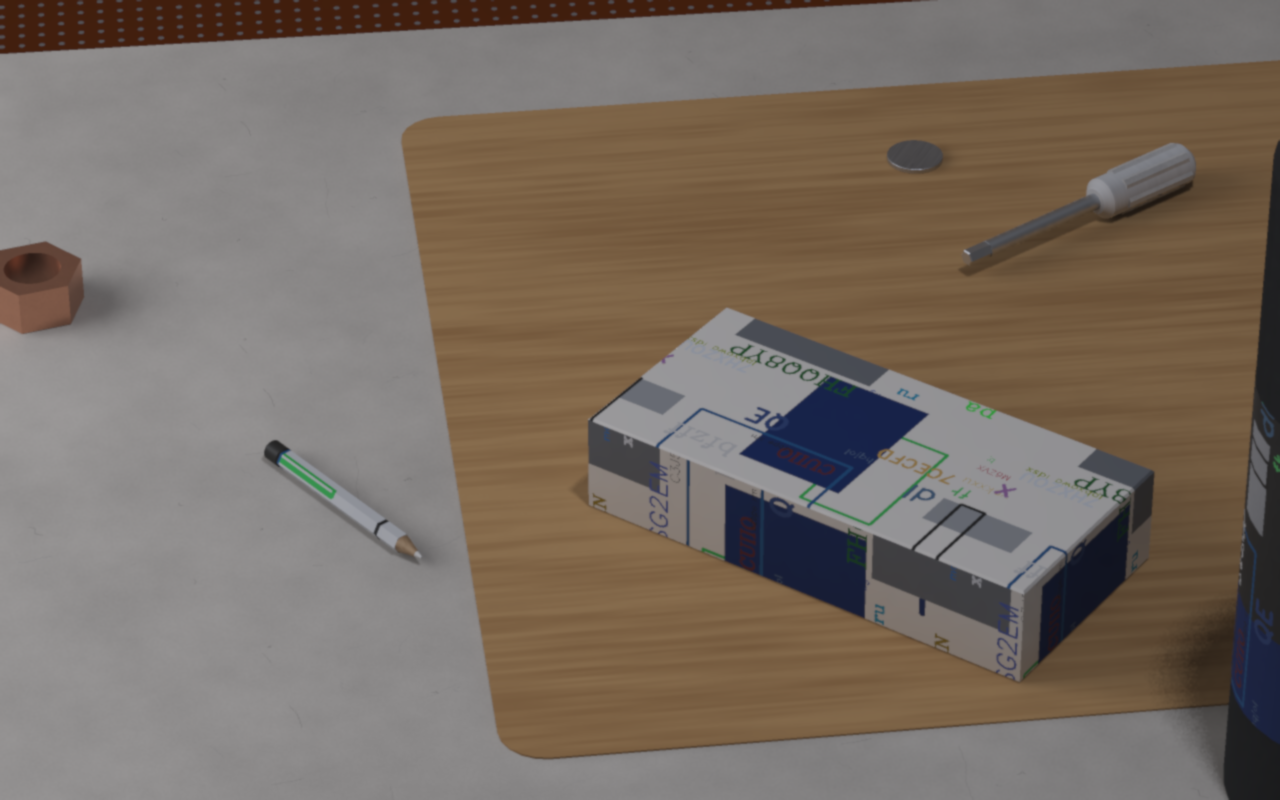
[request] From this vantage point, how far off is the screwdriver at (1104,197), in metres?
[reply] The screwdriver at (1104,197) lies at roughly 1.87 m from the camera.
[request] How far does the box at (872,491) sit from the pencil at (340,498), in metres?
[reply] Going straight from the pencil at (340,498) to the box at (872,491) covers 0.19 m.
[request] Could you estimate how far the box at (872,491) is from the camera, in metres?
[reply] The distance between the lens and the box at (872,491) is 1.67 m.
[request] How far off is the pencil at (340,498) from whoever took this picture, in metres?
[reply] The distance from the camera to the pencil at (340,498) is 1.72 m.
